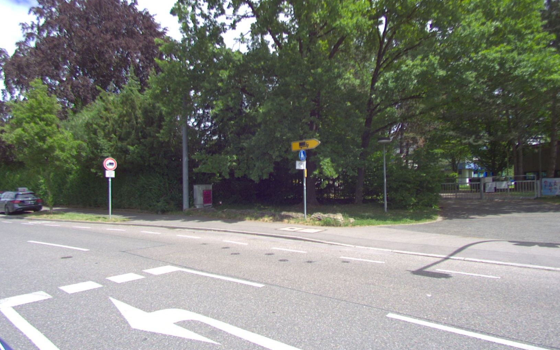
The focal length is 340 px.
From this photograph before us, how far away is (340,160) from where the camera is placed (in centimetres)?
1545

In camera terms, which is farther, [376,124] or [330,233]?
[376,124]

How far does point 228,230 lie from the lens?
12.1 metres

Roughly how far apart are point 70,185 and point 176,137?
409 inches

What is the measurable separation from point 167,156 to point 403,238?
13.2m

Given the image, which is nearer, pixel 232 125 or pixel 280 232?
pixel 280 232

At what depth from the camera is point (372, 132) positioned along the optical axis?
1915cm

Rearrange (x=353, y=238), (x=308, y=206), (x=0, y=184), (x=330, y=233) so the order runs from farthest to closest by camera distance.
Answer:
(x=0, y=184) > (x=308, y=206) > (x=330, y=233) > (x=353, y=238)

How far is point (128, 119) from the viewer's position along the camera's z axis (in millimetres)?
19253

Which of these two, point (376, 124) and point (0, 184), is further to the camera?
point (0, 184)

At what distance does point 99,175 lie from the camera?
75.3ft

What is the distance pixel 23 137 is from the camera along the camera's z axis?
57.8ft

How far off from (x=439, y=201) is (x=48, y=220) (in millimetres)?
20788

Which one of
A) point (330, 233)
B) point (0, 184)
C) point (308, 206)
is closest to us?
point (330, 233)

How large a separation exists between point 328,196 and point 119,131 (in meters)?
13.2

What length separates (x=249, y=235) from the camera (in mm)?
11264

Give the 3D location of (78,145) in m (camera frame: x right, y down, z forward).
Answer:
(-11.52, -1.64, 19.37)

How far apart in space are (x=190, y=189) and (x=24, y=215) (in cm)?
945

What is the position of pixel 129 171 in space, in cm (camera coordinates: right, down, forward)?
(-906, -22, 2044)

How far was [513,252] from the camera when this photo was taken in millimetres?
7653

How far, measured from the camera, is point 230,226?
42.8ft

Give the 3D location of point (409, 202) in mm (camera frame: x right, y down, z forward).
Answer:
(6284, 1280, 16662)

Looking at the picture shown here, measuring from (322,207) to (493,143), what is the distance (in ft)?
86.1
